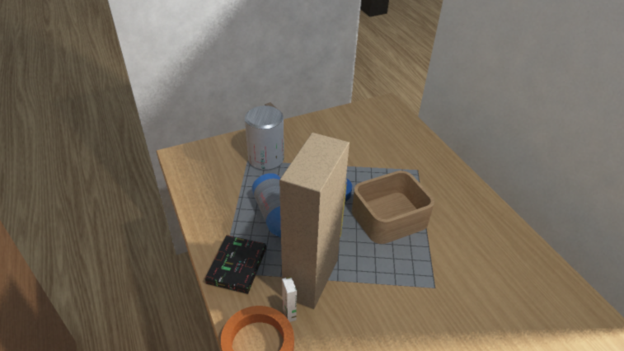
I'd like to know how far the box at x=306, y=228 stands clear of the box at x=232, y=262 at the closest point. Approximately 0.054 meters
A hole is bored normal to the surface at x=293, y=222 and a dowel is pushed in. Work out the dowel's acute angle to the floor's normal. Approximately 90°
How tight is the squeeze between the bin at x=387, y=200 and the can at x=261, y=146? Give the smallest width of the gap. Approximately 0.180 meters
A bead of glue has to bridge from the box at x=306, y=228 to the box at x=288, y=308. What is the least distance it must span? Approximately 0.009 meters
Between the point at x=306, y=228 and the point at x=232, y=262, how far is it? Approximately 0.213 meters
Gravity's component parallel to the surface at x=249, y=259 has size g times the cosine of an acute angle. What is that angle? Approximately 90°
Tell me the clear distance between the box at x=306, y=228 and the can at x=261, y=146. Approximately 0.217 meters
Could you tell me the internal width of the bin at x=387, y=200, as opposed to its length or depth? Approximately 0.091 meters
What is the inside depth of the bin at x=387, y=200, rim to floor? Approximately 0.050 meters
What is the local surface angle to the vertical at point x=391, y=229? Approximately 0°
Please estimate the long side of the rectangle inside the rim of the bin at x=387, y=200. Approximately 0.105 meters
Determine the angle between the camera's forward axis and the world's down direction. Approximately 48°
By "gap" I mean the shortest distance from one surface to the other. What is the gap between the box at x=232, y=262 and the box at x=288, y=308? Approximately 0.061 meters
